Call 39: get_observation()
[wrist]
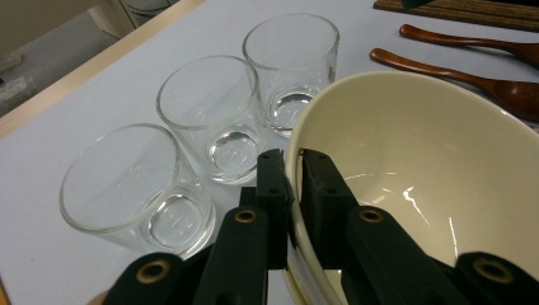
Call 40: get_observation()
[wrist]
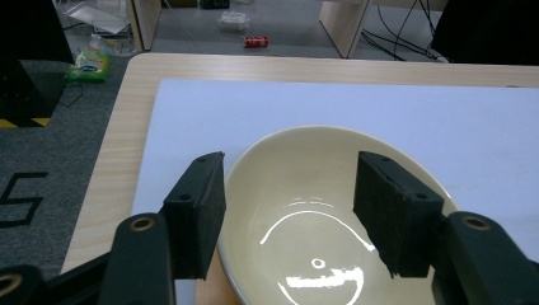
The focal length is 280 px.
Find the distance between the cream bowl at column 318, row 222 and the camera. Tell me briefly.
182 mm or so.
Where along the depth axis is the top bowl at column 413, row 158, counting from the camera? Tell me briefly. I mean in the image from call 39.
146 mm from the camera.
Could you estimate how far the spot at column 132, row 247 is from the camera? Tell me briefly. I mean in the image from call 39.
It's 176 mm away.
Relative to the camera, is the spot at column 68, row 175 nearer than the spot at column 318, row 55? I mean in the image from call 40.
yes
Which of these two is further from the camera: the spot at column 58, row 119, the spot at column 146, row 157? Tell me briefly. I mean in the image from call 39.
The spot at column 58, row 119 is more distant.
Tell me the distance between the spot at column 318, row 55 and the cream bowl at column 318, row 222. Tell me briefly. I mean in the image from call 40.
The distance is about 1721 mm.
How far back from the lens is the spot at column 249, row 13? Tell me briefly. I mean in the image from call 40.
I'd say 2033 mm.
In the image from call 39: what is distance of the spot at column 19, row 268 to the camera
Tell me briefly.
It's roughly 229 mm from the lens.
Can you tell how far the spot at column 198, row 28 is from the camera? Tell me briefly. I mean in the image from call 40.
The depth is 1772 mm.
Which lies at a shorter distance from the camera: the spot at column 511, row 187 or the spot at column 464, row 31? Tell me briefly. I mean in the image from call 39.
I'd say the spot at column 511, row 187.
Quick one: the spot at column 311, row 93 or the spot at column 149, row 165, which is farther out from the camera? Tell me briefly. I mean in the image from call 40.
The spot at column 311, row 93 is the more distant one.
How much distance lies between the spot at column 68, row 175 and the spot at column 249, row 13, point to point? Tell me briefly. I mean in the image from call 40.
roughly 1655 mm
